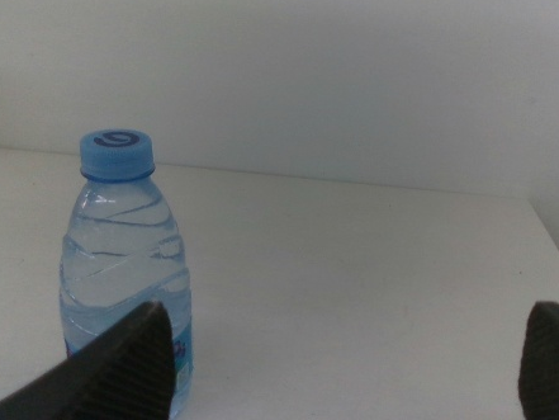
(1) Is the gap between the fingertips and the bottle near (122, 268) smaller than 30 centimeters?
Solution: yes
